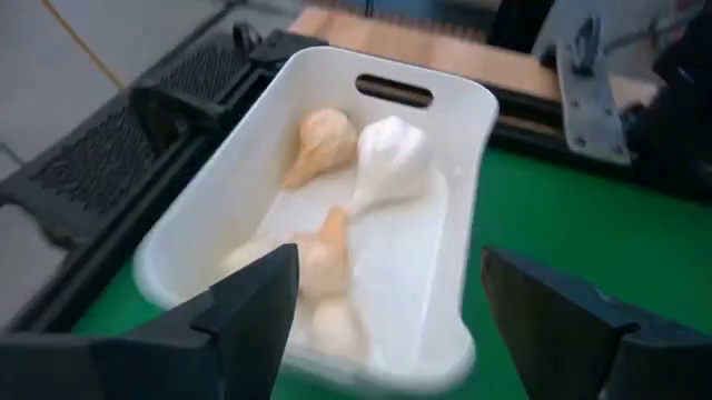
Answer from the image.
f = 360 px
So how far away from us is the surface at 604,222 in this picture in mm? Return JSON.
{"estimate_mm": 271}
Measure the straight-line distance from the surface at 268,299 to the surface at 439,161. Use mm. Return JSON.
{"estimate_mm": 218}
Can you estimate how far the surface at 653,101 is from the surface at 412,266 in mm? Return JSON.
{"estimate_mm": 235}
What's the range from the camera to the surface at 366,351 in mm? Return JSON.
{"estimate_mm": 202}
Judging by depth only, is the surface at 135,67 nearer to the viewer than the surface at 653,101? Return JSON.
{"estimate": false}
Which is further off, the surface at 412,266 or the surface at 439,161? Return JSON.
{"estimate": "surface at 439,161"}
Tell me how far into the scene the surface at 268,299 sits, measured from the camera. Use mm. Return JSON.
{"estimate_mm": 81}
